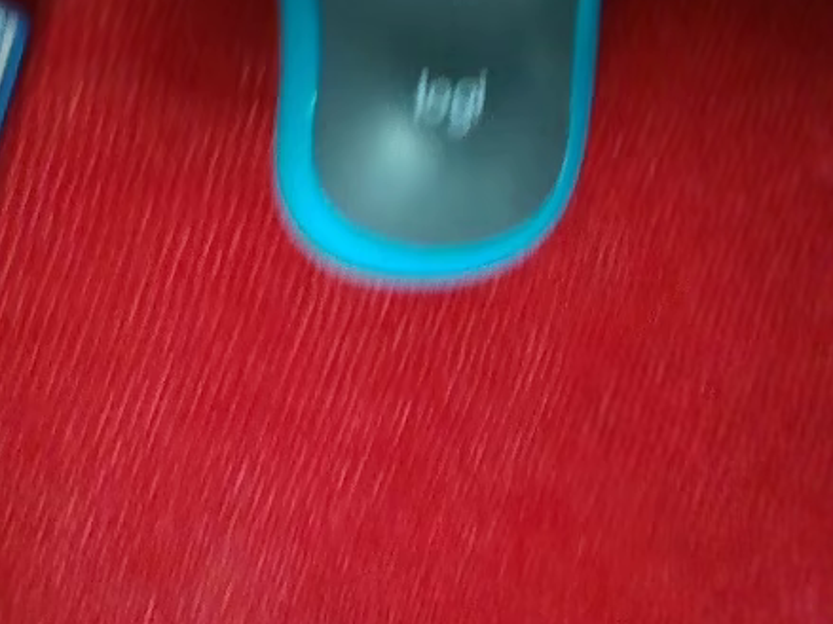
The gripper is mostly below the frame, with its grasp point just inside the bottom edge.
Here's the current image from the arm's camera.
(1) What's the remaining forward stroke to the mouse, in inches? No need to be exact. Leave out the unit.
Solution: 3
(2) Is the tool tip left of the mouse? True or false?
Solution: true
